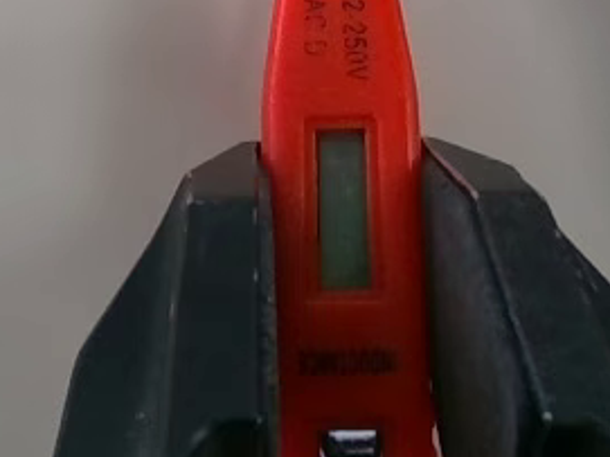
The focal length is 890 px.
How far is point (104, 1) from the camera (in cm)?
9.9
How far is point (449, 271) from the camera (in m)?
0.079
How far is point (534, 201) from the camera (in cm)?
7.9
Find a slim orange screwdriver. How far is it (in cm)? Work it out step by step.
Position in the image: (341, 100)
Edges: (261, 140), (419, 134)
Size in the image = sqrt((419 - 261)^2 + (140 - 134)^2) = 158 px
True size: about 1.6 cm
Distance from the camera = focal length * true size / size in the image = 890 * 1.6 / 158 = 9.0 cm
